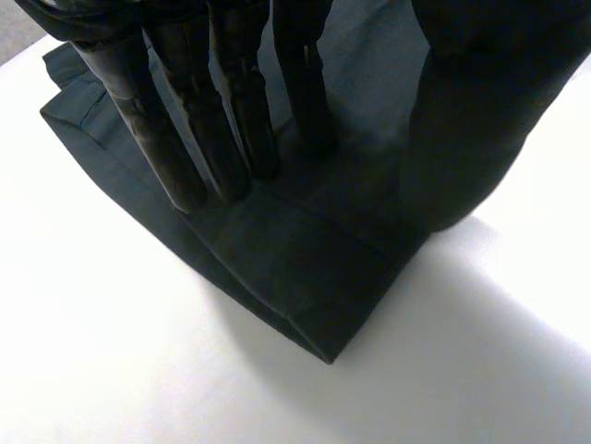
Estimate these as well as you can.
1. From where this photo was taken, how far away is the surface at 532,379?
Close to 154 mm.
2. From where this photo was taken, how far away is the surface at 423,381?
Close to 165 mm.
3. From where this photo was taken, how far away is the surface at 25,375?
Close to 241 mm.
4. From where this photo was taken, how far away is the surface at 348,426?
Close to 169 mm.
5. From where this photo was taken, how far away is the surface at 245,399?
Close to 192 mm.
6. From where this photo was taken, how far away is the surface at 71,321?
Close to 252 mm.
